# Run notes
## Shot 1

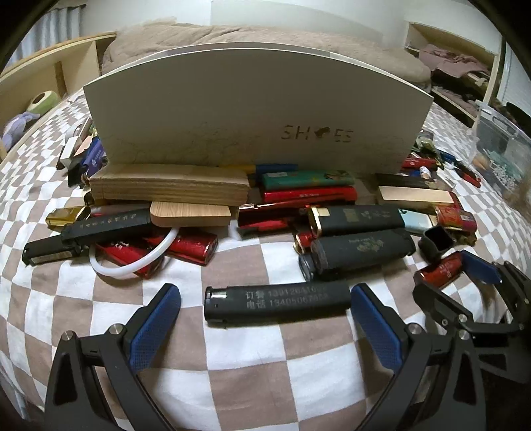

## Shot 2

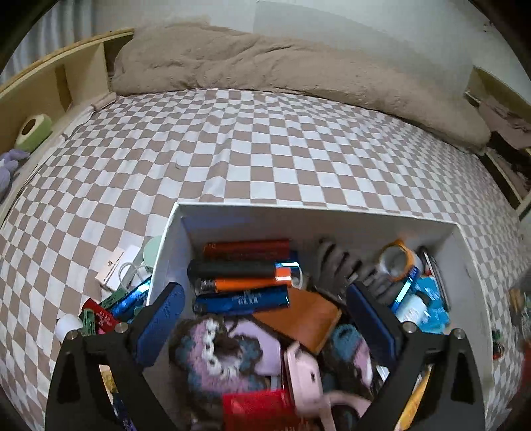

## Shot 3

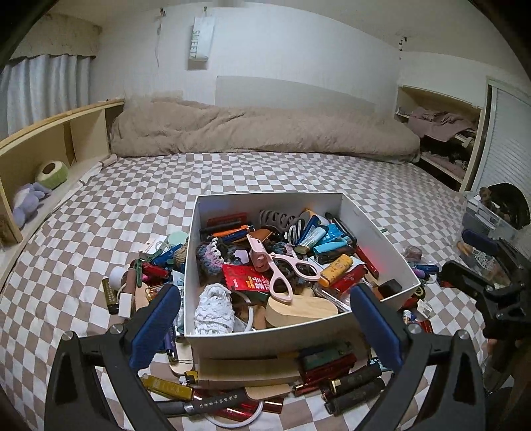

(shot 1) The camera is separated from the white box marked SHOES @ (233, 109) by 12 cm.
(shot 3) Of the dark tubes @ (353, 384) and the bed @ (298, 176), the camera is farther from the bed.
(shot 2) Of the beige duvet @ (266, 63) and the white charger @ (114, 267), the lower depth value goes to the white charger.
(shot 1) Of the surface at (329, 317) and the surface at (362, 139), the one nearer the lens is the surface at (329, 317).
